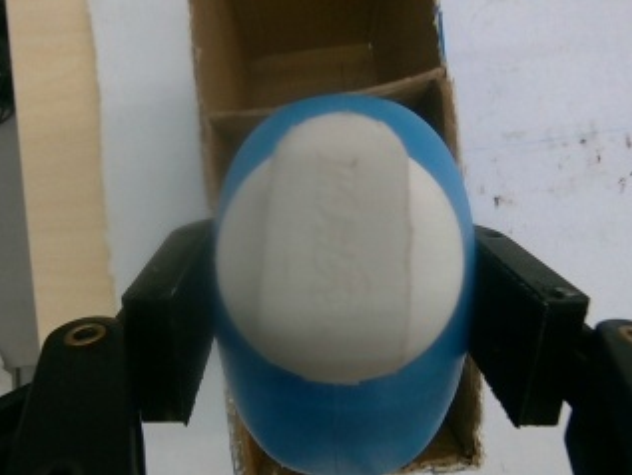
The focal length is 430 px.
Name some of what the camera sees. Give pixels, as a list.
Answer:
- cardboard box (232, 58)
- blue bottle (345, 288)

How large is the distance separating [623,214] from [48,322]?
46.1 cm

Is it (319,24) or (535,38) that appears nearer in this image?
(319,24)

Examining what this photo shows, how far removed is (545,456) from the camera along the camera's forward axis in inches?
12.74

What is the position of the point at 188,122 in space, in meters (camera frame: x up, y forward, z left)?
(0.093, 0.345, 0.103)

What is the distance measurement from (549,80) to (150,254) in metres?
0.334

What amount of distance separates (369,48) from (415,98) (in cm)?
16.9

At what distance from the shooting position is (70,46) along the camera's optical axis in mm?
357

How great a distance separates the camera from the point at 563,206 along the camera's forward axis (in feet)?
1.075

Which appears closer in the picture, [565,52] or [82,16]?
[565,52]

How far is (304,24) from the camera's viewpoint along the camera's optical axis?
0.302m

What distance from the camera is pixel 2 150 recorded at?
3.329 ft

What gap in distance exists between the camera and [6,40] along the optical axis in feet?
3.287

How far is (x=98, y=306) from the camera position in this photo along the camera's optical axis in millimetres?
350

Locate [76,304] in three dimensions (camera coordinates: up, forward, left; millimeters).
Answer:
(-56, 352, 201)

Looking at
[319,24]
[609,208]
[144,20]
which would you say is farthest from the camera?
[144,20]

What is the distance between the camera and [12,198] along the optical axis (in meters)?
1.009

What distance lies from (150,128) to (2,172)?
3.024 feet
